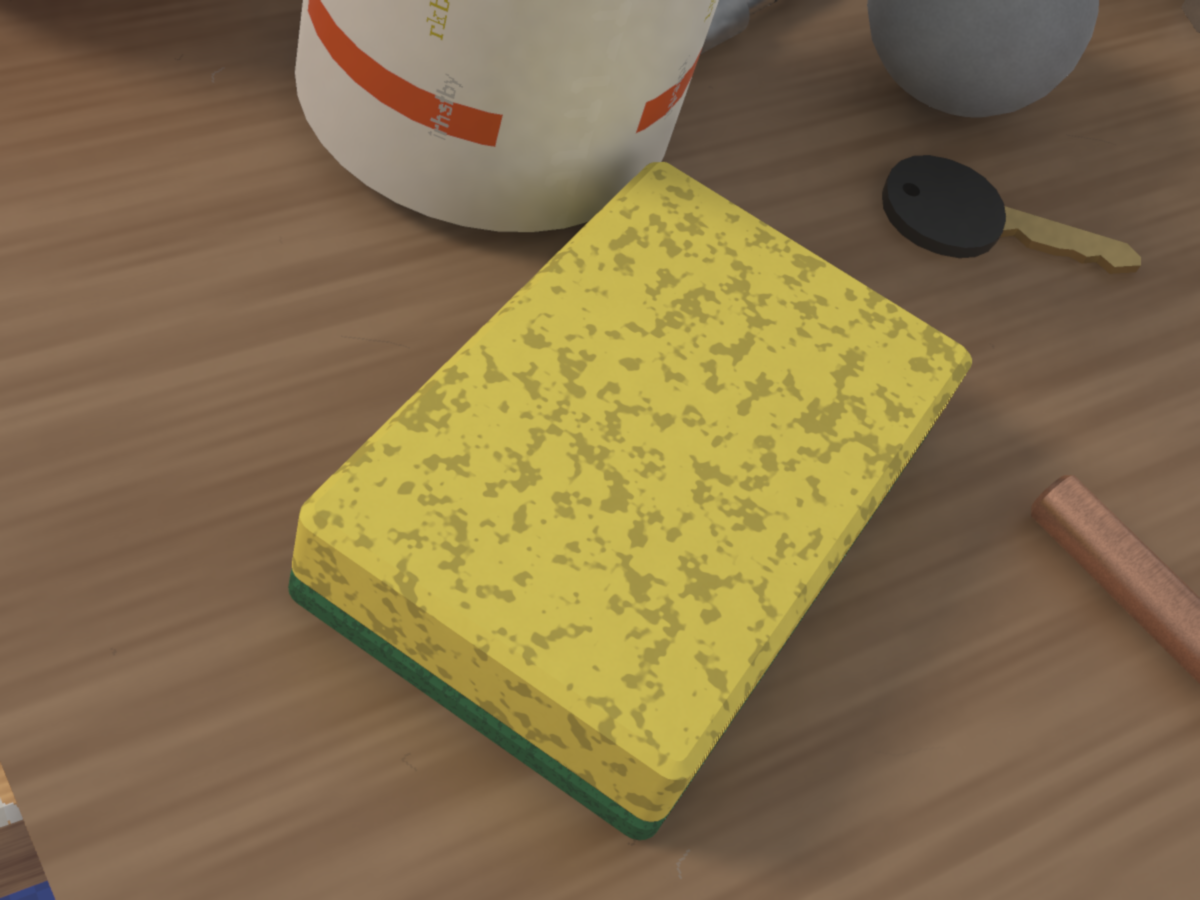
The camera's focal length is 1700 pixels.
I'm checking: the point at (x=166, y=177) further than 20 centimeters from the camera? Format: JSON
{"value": true}

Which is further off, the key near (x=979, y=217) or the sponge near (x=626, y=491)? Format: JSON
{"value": "key"}

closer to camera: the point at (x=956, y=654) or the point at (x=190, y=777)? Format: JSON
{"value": "point at (x=190, y=777)"}

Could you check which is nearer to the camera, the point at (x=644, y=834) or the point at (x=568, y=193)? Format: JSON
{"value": "point at (x=644, y=834)"}

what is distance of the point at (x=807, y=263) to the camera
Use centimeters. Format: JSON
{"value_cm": 31.2}

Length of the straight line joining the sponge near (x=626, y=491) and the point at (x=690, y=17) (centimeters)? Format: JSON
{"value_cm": 8.9}

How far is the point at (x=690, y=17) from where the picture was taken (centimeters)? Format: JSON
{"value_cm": 30.1}

